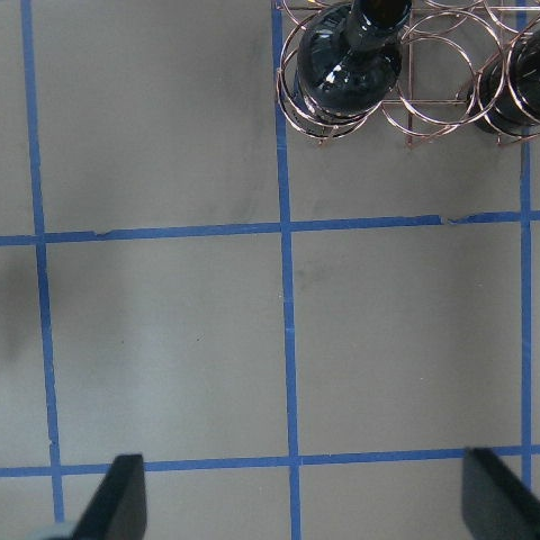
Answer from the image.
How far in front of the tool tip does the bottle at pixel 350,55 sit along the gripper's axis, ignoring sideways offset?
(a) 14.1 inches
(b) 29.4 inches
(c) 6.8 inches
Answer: c
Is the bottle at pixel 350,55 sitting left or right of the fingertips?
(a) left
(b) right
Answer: b
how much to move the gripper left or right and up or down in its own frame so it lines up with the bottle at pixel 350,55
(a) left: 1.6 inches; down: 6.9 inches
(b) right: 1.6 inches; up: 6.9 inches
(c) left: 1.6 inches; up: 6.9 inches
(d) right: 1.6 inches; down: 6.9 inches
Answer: b
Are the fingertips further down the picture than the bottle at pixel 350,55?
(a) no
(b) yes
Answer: b
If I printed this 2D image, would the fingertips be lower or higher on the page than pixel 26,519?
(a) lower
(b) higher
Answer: b
